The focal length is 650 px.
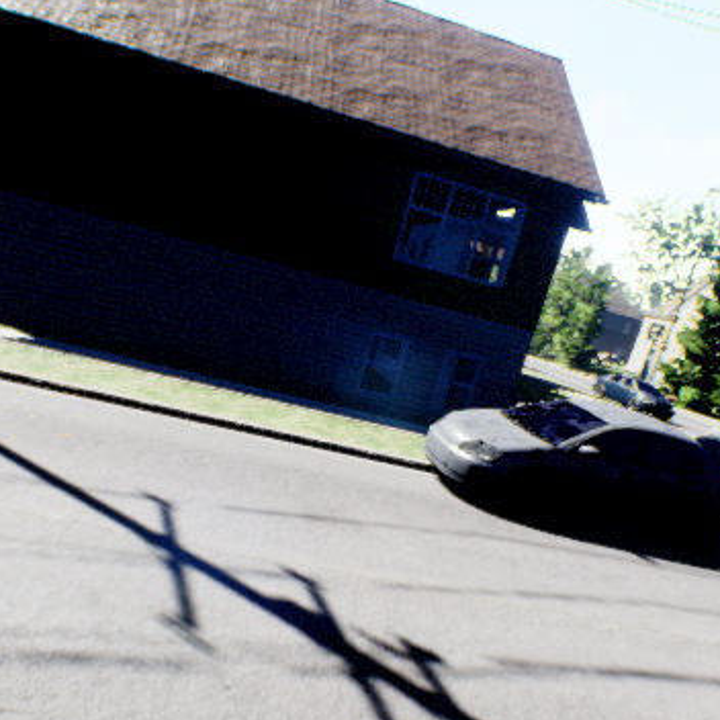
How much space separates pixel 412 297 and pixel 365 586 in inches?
460

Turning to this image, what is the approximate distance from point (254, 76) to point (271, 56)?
1.17 meters

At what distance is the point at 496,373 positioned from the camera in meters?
17.3

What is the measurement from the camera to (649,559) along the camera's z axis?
881cm

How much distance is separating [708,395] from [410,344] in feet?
124

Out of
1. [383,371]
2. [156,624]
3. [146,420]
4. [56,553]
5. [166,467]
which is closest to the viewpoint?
[156,624]

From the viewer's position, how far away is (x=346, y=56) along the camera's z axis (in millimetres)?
17392

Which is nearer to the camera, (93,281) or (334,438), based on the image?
(334,438)

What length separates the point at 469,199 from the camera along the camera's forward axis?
2053 centimetres

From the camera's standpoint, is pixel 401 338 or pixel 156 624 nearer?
pixel 156 624

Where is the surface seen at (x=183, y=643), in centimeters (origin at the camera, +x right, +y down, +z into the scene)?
(-114, 183, 392)

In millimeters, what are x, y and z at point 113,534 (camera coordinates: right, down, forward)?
(-2046, 1459, 5133)

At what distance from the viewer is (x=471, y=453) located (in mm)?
9195

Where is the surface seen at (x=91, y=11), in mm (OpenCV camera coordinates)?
(-5878, -7405, 14945)

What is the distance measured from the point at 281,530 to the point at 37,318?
11400 millimetres

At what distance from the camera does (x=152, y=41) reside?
14.9 meters

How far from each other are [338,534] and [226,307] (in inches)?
401

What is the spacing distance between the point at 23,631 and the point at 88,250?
12895 mm

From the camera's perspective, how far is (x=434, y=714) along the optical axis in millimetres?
3953

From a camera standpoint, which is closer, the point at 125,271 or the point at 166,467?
the point at 166,467

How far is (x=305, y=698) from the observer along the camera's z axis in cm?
373

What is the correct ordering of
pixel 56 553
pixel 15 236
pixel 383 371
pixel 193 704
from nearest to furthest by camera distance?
pixel 193 704
pixel 56 553
pixel 15 236
pixel 383 371

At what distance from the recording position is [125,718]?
10.2 feet
